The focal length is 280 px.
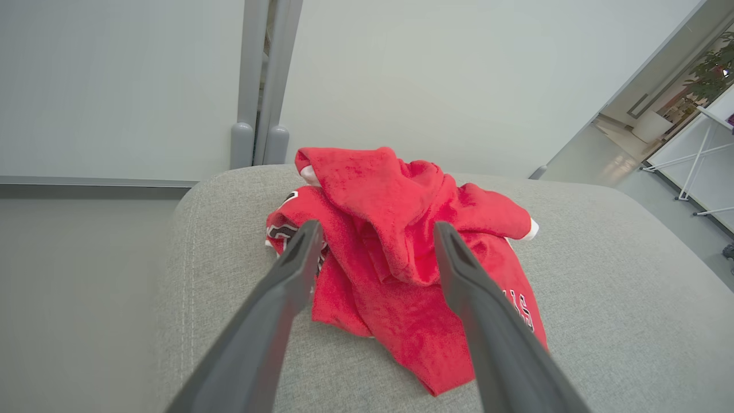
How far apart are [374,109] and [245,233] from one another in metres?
0.448

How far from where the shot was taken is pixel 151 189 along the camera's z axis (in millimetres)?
628

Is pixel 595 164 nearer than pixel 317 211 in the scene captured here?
No

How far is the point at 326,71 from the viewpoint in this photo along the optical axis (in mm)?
523

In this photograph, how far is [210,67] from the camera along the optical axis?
1.494ft

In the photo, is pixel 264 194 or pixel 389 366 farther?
pixel 264 194

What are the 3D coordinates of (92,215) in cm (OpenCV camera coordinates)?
(-54.7, 2.1, 54.0)

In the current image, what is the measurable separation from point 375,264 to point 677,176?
4.018 metres

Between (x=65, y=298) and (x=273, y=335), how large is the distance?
611 mm

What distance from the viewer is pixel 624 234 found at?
20.80 inches

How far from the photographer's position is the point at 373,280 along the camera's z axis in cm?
18.1

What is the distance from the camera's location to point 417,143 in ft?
2.418

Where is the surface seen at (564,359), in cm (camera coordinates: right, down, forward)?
(18.9, 14.8, 26.3)

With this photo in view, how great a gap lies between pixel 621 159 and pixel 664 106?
1.587 m

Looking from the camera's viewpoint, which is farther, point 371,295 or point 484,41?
point 484,41

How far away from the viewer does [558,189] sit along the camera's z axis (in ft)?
1.888

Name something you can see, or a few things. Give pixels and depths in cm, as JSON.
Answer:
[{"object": "clothing", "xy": [390, 189], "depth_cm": 17.5}, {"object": "seat", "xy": [619, 275], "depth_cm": 40.7}]

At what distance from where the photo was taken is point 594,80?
768 millimetres
